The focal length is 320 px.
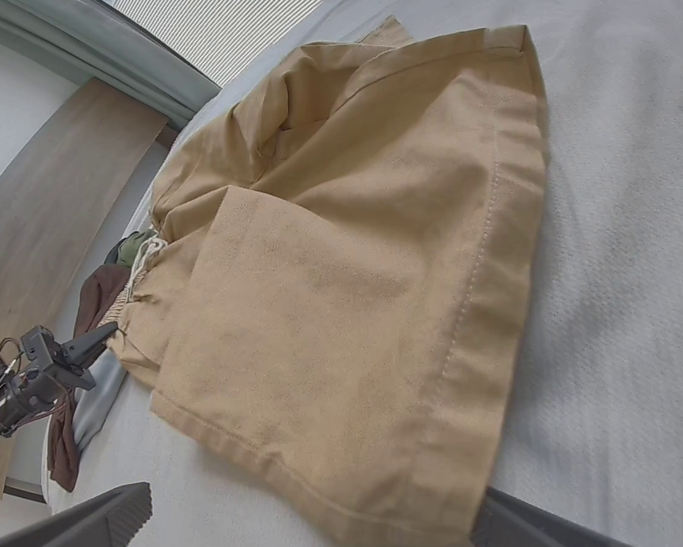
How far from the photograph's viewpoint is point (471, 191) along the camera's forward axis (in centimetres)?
12.4

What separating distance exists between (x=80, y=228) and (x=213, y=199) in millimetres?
919

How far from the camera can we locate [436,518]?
75 millimetres

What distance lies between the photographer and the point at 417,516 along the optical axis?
0.078 m

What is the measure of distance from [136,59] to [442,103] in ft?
4.387

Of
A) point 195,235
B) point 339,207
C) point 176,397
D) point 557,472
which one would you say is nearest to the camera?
point 557,472

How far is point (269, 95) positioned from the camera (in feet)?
0.697

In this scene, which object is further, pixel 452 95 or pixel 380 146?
pixel 380 146

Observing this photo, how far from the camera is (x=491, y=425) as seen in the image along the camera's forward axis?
8.0 centimetres

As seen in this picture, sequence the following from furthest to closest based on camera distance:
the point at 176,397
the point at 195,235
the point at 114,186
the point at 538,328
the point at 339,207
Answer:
the point at 114,186, the point at 195,235, the point at 339,207, the point at 176,397, the point at 538,328

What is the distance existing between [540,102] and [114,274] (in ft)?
1.925

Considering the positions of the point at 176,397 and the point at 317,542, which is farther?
the point at 176,397

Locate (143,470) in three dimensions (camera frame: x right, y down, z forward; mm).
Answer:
(-161, 159, 197)

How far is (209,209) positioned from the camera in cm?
27.8

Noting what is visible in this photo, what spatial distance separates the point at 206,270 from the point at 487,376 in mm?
177

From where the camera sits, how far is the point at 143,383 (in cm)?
27.4

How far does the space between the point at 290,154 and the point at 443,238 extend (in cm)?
15.2

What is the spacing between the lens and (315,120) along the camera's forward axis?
0.221 meters

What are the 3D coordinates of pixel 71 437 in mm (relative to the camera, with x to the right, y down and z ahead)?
(-401, 232, 326)

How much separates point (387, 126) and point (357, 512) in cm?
19.5

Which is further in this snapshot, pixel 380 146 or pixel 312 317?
pixel 380 146

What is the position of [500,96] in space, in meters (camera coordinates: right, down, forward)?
(0.078, -0.087, 0.142)

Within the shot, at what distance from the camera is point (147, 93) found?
106.3cm
